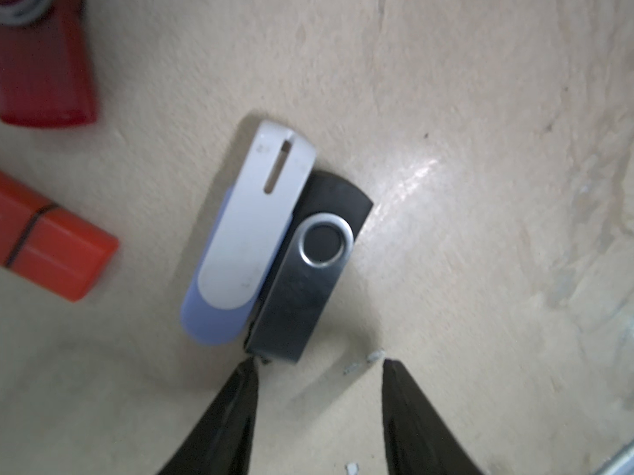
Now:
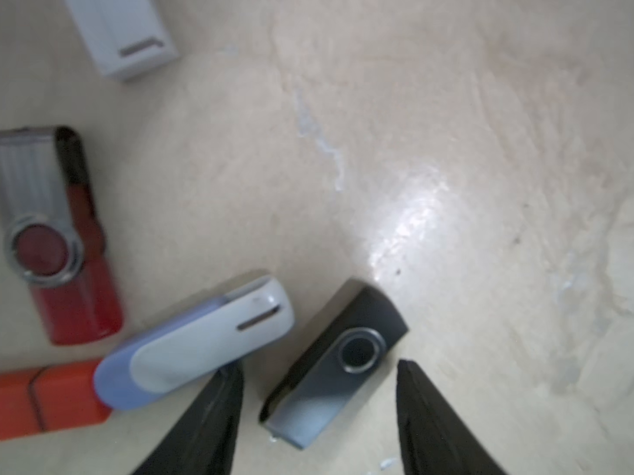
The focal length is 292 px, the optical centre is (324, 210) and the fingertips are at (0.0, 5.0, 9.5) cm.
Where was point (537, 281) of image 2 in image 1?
[558, 178]
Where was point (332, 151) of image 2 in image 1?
out of view
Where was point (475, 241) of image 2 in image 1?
[509, 118]
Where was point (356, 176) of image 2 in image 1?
[402, 2]
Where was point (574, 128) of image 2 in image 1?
[630, 10]
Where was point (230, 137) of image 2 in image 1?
out of view
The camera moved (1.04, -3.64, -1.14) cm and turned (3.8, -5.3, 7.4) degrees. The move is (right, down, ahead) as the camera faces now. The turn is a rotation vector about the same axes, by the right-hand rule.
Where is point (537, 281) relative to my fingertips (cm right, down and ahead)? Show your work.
In image 1: (558, 178)
Lens distortion: small
Corrected for the turn = (558, 178) rotated by (-3.8, 5.3, -7.4) degrees = (598, 162)
Disparity in y = 162 - 281 = -119 px
Pixels from centre = 162 - 210 = -48 px
Depth = (focal length × move down - pixels from centre × move ahead) / disparity = (292 × (-3.64) - (-48) × (-1.14)) / (-119) = (-1062.88 - 54.72) / (-119) = -1117.6 / (-119) = 9.4 cm
Right of the camera ≈ 6.9 cm
Down from the camera ≈ 2.1 cm
From the fingertips = (right, down, depth) - fingertips = (6.9, 2.1, 9.4) - (0.0, 5.0, 9.5) = (6.9, -2.9, -0.1) cm
Is that point where the fingertips would close? no
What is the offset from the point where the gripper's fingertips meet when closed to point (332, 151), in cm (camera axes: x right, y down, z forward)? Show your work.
In image 1: out of view, so can't triangulate
Estimated depth ≈ 8.2 cm
Right of the camera = (x - centre x) × depth / focal length = (332 - 324) × 8.2 / 292 = 0.2 cm
Down from the camera = (y - centre y) × depth / focal length = (151 - 210) × 8.2 / 292 = -1.7 cm
From the fingertips = (right, down, depth) - fingertips = (0.2, -1.7, 8.2) - (0.0, 5.0, 9.5) = (0.2, -6.7, -1.3) cm
Is that point where the fingertips would close? no
